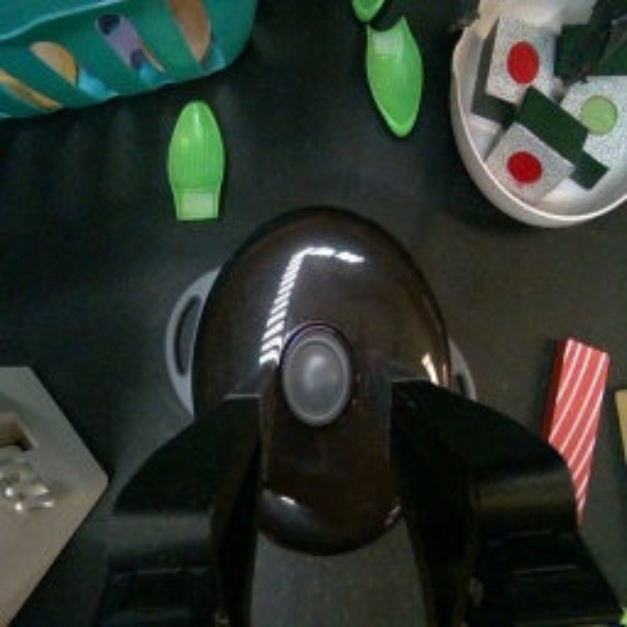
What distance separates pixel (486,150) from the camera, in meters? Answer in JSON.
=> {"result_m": 0.237}
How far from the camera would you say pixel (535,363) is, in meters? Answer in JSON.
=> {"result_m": 0.227}
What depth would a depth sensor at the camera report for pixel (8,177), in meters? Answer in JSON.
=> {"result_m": 0.239}
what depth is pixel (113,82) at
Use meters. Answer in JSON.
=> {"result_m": 0.211}
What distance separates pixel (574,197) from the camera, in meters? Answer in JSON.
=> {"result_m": 0.231}
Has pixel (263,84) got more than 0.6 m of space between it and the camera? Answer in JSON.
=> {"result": false}
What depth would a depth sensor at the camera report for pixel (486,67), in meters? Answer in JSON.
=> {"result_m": 0.226}
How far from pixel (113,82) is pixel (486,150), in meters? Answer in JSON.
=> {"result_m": 0.220}
